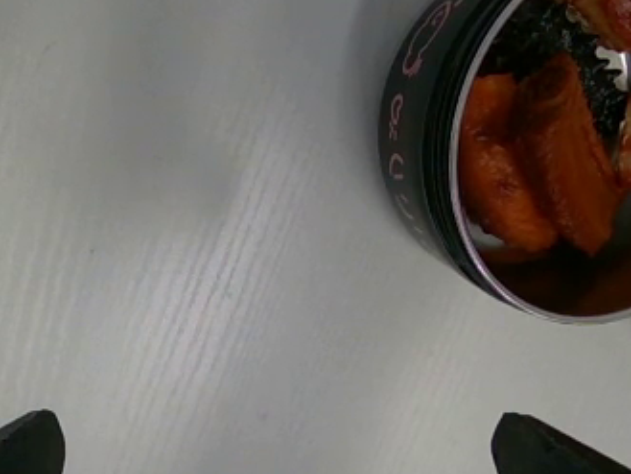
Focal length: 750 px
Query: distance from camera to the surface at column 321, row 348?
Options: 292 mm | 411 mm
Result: 292 mm
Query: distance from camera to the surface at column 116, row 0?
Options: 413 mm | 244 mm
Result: 244 mm
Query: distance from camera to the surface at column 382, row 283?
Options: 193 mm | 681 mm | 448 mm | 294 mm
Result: 294 mm
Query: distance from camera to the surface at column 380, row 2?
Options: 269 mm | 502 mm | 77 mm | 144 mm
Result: 269 mm
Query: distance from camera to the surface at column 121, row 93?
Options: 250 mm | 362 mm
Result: 250 mm
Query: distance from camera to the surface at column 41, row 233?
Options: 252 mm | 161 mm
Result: 252 mm
